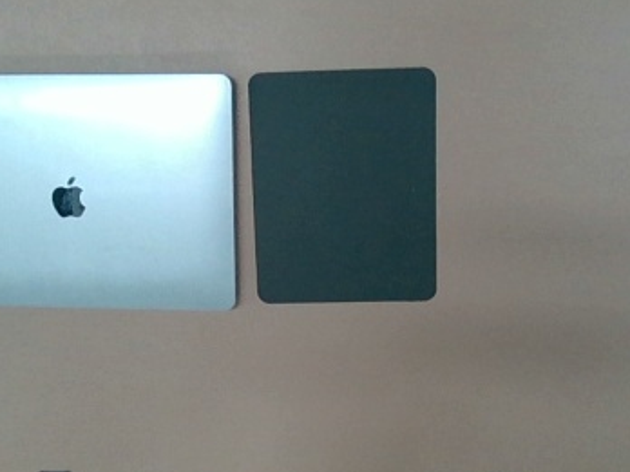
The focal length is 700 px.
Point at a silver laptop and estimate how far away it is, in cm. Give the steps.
Position in the image: (62, 192)
Endpoints: (66, 76), (66, 306)
Size in the image = 306 - 76 = 230 px
Actual size ≈ 20.9 cm
Distance = focal length × actual size / size in the image = 700 × 20.9 / 230 = 63.6 cm
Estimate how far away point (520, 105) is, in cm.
61.5
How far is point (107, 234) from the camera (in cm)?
63.7
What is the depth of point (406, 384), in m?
0.662
